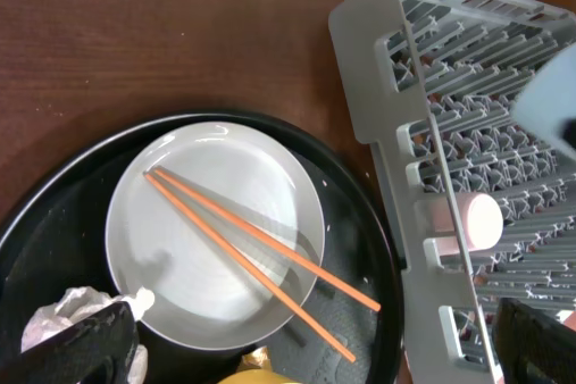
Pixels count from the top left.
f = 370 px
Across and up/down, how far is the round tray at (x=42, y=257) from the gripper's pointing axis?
0.188 m left, 0.080 m down
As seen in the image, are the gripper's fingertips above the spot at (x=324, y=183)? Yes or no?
no
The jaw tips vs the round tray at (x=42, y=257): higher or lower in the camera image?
lower
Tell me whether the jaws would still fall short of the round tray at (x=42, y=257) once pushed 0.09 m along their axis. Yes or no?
yes
